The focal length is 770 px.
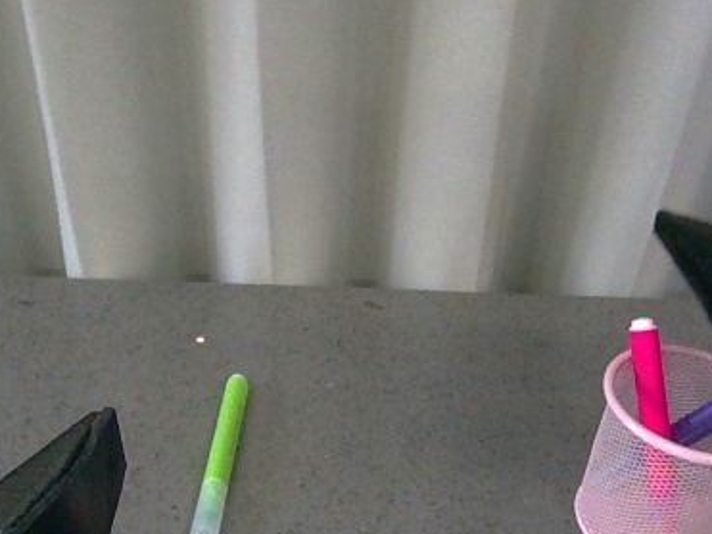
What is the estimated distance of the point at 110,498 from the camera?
98mm

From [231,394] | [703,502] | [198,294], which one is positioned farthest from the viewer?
[198,294]

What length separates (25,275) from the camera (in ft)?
2.164

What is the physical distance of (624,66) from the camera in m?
0.567

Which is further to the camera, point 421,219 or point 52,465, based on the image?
point 421,219

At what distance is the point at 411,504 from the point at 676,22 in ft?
1.225

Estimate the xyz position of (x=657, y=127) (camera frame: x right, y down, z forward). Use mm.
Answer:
(225, -104, 573)

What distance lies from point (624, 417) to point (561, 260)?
0.303 metres

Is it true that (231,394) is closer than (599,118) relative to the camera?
Yes

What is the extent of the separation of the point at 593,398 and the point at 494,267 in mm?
161

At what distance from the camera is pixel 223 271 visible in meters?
0.676

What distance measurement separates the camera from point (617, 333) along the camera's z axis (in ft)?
2.038

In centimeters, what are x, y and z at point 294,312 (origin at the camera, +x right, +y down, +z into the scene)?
(-5.0, 3.7, 63.0)

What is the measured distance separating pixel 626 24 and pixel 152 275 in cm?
43.9

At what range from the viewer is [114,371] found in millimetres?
550

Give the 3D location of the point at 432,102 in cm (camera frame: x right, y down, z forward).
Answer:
(5.7, -12.3, 57.6)

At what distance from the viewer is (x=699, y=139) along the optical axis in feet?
1.968

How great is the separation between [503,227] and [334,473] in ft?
0.907

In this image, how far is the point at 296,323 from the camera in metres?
0.615

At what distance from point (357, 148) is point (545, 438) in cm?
26.6

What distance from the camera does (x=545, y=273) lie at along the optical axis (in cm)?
68.5

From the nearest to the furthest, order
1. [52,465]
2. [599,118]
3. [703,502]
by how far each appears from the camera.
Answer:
[52,465] → [703,502] → [599,118]

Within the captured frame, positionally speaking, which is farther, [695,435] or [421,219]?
[421,219]
